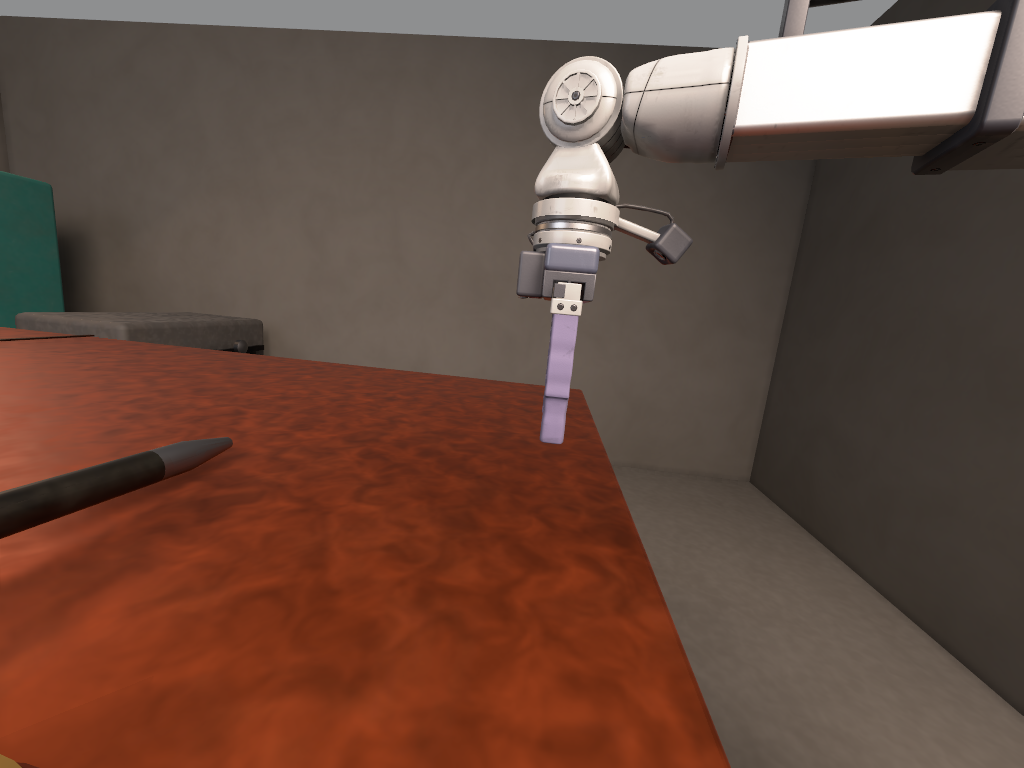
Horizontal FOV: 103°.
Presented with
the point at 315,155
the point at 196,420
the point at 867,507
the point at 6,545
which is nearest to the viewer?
the point at 6,545

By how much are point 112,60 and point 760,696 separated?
5.497 meters

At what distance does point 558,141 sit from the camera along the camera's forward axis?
1.010ft

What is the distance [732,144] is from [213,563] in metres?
0.637

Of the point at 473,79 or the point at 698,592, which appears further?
the point at 473,79

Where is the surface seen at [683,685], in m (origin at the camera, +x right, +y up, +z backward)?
(0.152, -0.268, -0.365)

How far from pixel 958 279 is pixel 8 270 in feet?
16.827

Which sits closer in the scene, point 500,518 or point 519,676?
point 519,676

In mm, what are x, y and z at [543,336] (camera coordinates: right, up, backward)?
(244, 368, -3190)

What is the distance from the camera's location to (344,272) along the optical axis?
3249 millimetres

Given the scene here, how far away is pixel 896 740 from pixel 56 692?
1949 millimetres

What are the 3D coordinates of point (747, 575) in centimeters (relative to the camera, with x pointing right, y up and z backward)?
(114.3, -92.9, -199.6)

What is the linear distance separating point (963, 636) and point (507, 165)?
11.207 ft

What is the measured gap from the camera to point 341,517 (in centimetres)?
58.5

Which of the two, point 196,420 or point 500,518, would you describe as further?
point 196,420

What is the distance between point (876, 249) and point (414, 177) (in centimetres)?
293.7

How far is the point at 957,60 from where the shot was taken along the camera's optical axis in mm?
222

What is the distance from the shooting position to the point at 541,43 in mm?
2846

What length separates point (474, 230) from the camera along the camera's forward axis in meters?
3.102

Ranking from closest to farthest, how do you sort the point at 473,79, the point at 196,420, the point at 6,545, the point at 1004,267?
the point at 6,545 → the point at 196,420 → the point at 1004,267 → the point at 473,79

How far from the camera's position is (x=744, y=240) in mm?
2941

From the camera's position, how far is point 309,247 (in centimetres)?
324.0

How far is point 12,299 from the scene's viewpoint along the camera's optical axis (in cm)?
262.0
